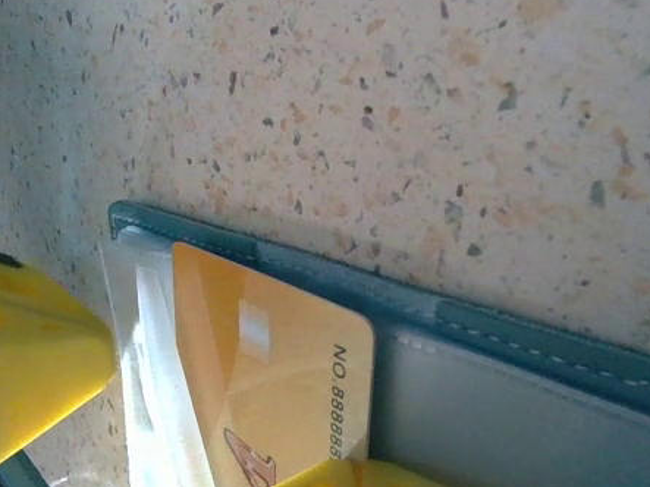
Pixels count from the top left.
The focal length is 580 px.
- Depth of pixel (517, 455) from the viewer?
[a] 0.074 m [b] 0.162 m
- a
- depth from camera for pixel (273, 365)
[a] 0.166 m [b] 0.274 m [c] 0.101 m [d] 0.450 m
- c
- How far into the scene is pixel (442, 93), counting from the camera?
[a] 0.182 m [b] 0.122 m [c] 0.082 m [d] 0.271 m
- c
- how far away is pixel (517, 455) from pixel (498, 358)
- 0.013 m
